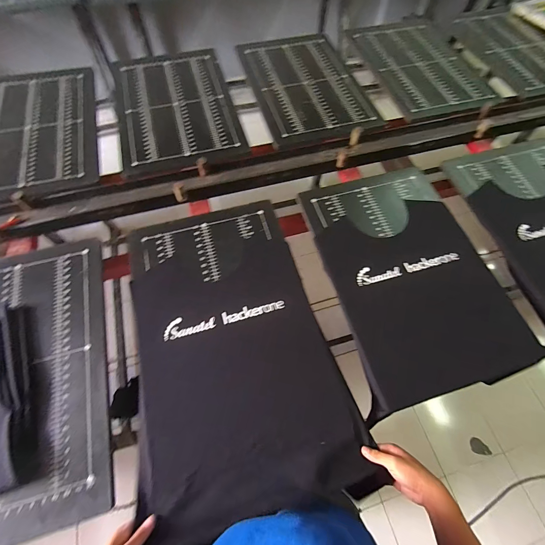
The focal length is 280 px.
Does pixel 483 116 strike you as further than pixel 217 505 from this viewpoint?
Yes

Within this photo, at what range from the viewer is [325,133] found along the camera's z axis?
3.186 ft

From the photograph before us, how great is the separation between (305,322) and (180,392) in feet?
1.028

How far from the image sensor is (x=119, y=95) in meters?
1.061

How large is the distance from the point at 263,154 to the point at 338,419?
791 mm

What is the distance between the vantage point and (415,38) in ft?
4.186

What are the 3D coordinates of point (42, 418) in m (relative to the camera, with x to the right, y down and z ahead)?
(-0.469, 0.298, 0.580)

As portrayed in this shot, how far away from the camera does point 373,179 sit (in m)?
0.895

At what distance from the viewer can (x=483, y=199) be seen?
2.912ft

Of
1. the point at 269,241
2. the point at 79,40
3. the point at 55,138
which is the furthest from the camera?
the point at 79,40

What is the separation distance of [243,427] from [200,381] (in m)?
0.131

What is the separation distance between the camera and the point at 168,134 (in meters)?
0.951

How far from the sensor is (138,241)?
76.6 centimetres

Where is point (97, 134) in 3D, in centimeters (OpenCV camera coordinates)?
(-59.4, -46.8, 96.6)

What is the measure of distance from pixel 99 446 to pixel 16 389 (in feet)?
0.734

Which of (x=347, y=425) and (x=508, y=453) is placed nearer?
(x=347, y=425)

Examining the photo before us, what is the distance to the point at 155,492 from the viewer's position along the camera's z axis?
1.704ft

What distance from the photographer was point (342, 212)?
0.820m

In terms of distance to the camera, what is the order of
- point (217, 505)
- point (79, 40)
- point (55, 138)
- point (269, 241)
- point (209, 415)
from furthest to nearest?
point (79, 40), point (55, 138), point (269, 241), point (209, 415), point (217, 505)

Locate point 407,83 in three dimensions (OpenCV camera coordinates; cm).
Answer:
(51.9, -72.6, 109.6)

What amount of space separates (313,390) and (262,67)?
1.184 meters

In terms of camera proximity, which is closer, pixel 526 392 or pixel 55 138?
pixel 55 138

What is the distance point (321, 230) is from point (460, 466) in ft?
4.575
